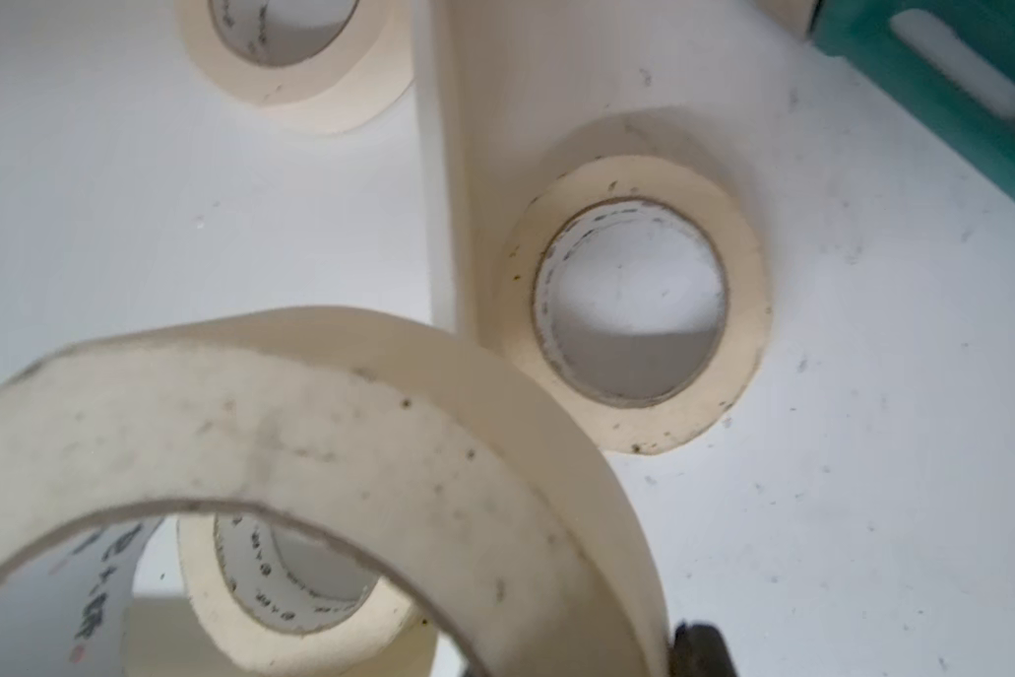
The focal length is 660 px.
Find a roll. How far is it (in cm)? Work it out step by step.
Pixel: (615, 189)
Endpoints: (536, 199), (741, 393)
Size in the image = √((741 − 536)² + (393 − 199)²) = 282 px
Physical size ≈ 11.2 cm
Depth = focal length × physical size ÷ size in the image = 660 × 11.2 ÷ 282 = 26.2 cm
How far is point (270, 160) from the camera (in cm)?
34.3
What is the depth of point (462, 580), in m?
0.069
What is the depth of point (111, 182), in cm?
35.7
